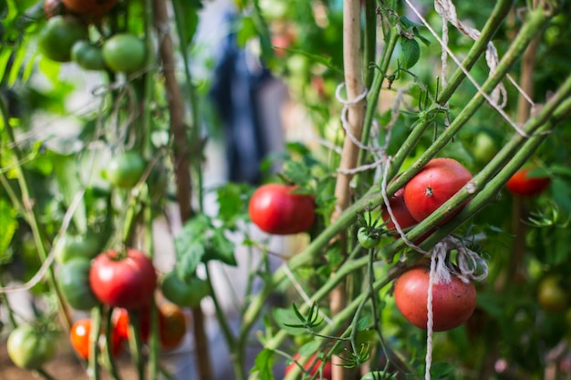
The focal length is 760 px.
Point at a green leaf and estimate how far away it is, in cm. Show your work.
Location: (191, 245)
Opposite edges: (181, 278), (199, 215)
Size in the image = √((199 − 181)² + (278 − 215)²) = 66 px
Actual size ≈ 7.5 cm
Depth = focal length × actual size / size in the image = 760 × 7.5 / 66 = 86.4 cm
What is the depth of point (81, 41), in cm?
92.7
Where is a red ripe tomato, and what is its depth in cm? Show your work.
Location: (442, 300)
Opposite edges: (394, 290), (473, 309)
Size in the image = √((473 − 394)² + (309 − 290)²) = 81 px
Actual size ≈ 7.2 cm
Depth = focal length × actual size / size in the image = 760 × 7.2 / 81 = 67.6 cm
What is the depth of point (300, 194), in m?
0.828
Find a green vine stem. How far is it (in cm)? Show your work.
Location: (458, 198)
Opposite edges: (247, 323), (565, 86)
Size in the image = √((565 − 247)² + (323 − 86)²) = 397 px
Actual size ≈ 32.6 cm
Depth = focal length × actual size / size in the image = 760 × 32.6 / 397 = 62.4 cm
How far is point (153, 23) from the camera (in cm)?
98.6
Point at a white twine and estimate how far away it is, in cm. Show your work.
Location: (392, 213)
Opposite edges: (386, 158), (420, 252)
Size in the image = √((420 − 386)² + (252 − 158)²) = 100 px
Actual size ≈ 8.8 cm
Depth = focal length × actual size / size in the image = 760 × 8.8 / 100 = 66.9 cm
